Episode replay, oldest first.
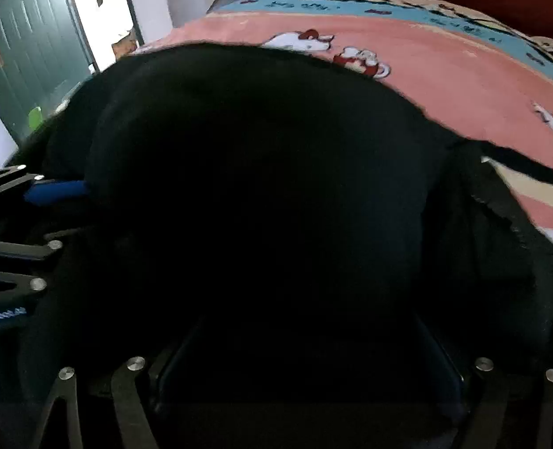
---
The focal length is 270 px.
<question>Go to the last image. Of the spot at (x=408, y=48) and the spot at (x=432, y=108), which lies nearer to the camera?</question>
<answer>The spot at (x=432, y=108)</answer>
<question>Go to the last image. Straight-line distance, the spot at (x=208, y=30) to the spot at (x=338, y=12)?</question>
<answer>Approximately 37.6 cm</answer>
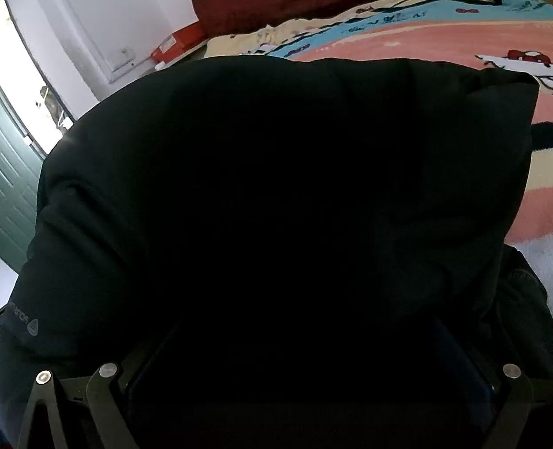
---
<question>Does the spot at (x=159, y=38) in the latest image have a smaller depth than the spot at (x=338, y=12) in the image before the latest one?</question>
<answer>No</answer>
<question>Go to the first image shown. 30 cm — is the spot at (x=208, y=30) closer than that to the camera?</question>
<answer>No</answer>
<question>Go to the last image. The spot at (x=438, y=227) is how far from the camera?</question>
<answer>Approximately 7.8 cm</answer>
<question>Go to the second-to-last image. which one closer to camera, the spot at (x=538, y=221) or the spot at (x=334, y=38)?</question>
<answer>The spot at (x=538, y=221)</answer>
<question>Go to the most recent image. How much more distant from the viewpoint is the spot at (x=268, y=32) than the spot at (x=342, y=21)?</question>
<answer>Approximately 23.4 cm</answer>
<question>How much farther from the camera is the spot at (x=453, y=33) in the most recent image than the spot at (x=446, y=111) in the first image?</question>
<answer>8.9 cm</answer>
